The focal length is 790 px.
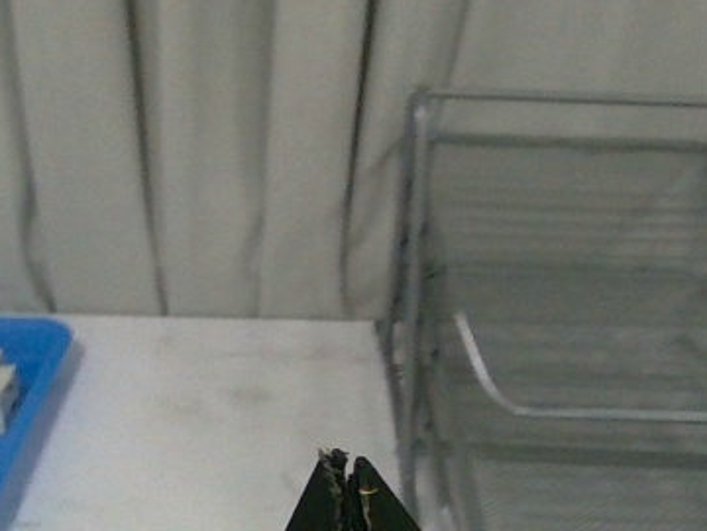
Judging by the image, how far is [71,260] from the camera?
2.282ft

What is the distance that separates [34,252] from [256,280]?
208mm

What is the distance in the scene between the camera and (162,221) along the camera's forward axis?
683 millimetres

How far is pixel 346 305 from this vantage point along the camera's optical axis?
0.741 meters

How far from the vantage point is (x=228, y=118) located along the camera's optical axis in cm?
64.3

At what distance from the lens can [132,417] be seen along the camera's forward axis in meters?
0.608

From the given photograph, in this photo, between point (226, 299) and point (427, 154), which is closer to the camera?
point (427, 154)

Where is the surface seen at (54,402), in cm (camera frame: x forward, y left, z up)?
(61.8, 24.6, -11.2)

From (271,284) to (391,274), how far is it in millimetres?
110

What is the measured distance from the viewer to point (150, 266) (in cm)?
70.8

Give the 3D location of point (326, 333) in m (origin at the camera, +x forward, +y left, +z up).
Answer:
(0.738, 0.026, -0.064)

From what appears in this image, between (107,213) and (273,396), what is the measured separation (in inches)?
8.52

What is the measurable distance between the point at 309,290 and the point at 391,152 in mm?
153

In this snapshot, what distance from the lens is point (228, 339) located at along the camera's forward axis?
717 mm

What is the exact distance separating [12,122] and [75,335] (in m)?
0.203

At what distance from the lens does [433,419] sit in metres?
0.556

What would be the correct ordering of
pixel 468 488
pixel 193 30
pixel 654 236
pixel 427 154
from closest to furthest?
pixel 468 488 < pixel 427 154 < pixel 193 30 < pixel 654 236

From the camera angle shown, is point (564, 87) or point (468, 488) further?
point (564, 87)

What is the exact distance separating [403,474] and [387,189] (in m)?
0.243

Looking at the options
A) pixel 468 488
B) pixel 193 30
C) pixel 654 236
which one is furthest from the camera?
pixel 654 236

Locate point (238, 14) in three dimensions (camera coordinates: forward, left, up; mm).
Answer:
(605, 89, 193)

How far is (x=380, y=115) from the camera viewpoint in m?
0.635

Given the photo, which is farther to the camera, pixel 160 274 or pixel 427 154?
pixel 160 274
